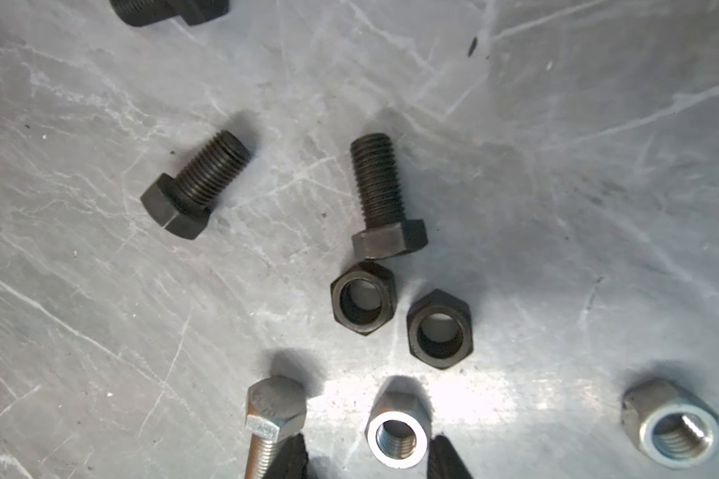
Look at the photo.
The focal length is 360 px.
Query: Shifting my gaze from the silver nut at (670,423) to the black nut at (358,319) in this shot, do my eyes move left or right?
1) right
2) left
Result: 2
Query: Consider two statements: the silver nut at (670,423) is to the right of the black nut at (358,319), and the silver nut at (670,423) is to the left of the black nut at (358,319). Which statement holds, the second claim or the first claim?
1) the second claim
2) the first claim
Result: 2
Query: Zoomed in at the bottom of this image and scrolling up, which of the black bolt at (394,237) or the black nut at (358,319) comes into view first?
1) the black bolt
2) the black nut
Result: 2
